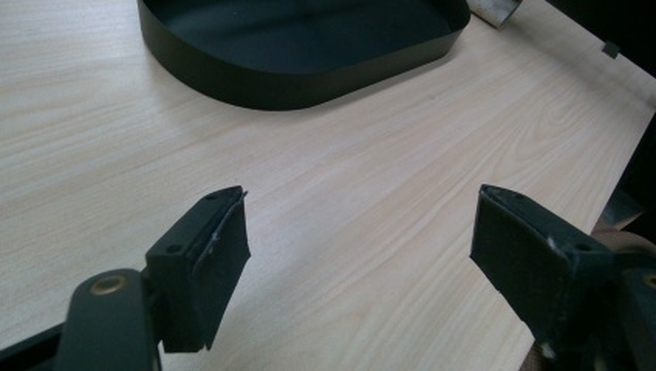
Assess if the point at column 71, row 248 is at a larger distance from the camera than the point at column 460, row 190.
Answer: No
From the camera's point of view, is the tray wall seen at column 294, row 82 more than 40 cm away?
Answer: No
Report the depth difference of the point at column 324, row 82 with respect to the point at column 464, row 316. Give it in cm. Tell me briefly.
Answer: That's about 3.6 cm.
distance from camera to the point at column 293, row 34? Give it in cm. Tell me briefly.
Answer: The point at column 293, row 34 sits about 25.6 cm away.
